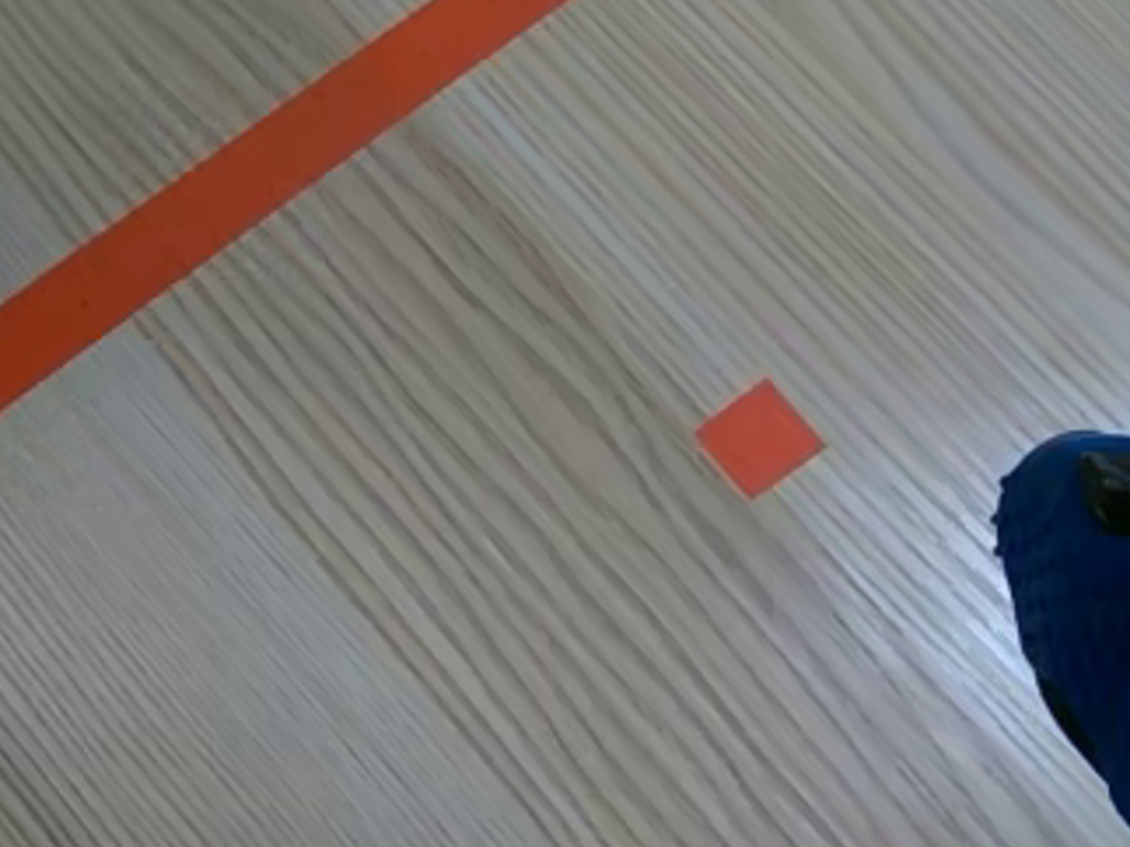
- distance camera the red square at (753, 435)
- About 285 mm.
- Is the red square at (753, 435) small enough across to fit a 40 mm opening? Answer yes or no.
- yes
